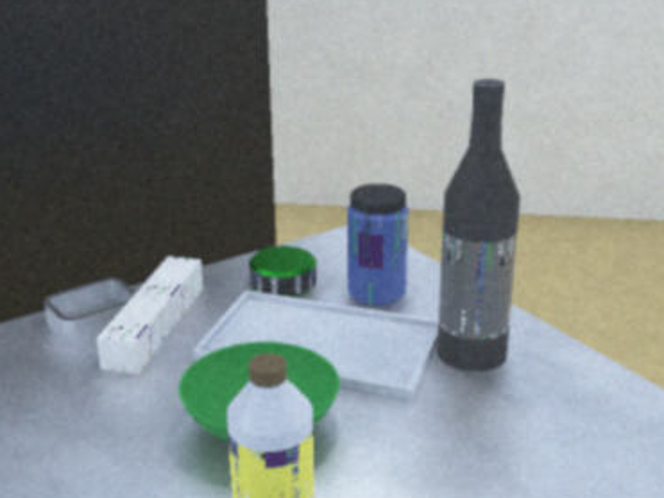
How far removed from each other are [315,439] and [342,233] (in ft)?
1.566

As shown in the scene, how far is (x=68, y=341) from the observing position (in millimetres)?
1068

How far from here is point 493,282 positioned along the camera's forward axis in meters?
0.966

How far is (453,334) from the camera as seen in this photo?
3.283 ft

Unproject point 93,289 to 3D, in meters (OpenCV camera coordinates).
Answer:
(-0.288, 0.049, 1.138)

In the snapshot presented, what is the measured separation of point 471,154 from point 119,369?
0.433 m

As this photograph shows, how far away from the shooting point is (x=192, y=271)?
1.144 metres

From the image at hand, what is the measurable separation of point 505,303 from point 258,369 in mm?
342

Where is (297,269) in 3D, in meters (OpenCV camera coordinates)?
(-0.042, 0.025, 1.155)

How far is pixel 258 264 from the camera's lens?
1169 millimetres

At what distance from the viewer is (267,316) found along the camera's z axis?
111.6cm

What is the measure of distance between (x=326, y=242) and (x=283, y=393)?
57.2 cm

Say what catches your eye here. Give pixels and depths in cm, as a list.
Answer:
- bottle (271, 452): 74.5 cm
- can (283, 271): 115.1 cm
- box (149, 316): 104.1 cm
- tray (86, 303): 113.8 cm

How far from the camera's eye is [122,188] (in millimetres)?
1450

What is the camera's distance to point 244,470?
0.761m
